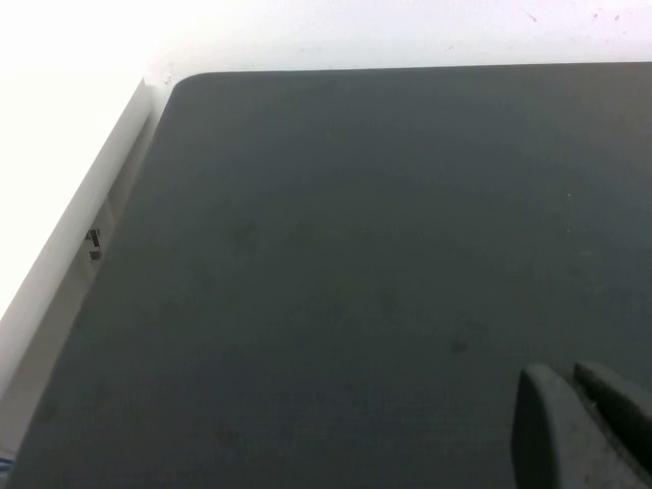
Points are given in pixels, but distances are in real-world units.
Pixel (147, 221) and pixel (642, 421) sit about fourteen inches from each other.
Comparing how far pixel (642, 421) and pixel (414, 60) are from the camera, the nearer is pixel (642, 421).
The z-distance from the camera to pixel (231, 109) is twenty-one inches.
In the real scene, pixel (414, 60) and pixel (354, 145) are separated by seven inches, point to point.
